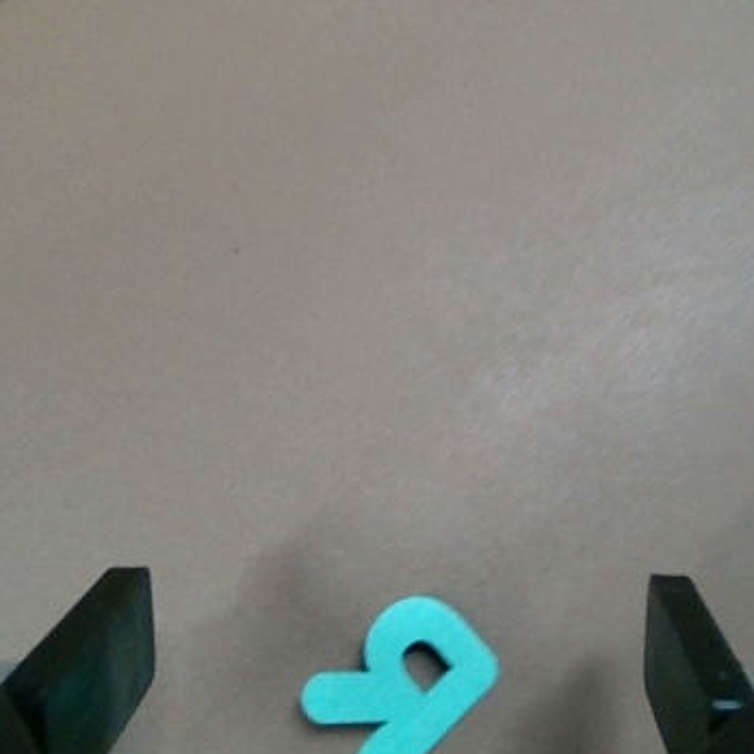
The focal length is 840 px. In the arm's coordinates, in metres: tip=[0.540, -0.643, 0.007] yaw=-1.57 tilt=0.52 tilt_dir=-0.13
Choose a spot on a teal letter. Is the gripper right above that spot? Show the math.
Teal letter: pixel (404, 692)
Going straight down, the gripper lands at: (400, 617)
Gap right in the image ≈ 0.001 m
Gap up in the image ≈ -0.014 m
Image right, in the arm's axes = (cos(yaw), sin(yaw)) = (cos(-1.57), sin(-1.57)) = (0.001, -1.000)
Image up, in the arm's axes = (-sin(yaw), cos(yaw)) = (1.000, 0.001)
Move = gap right × image right + gap up × image up = 0.001 × (0.001, -1.000) + (-0.014) × (1.000, 0.001) = (-0.014, -0.001) m
Goal = tip + move = (0.540, -0.643) + (-0.014, -0.001) = (0.526, -0.644) m
Length of the move = √((-0.014)² + (-0.001)²) = 0.014 m
Lined up (within 0.02 m)? 0.014 < 0.02, so yes
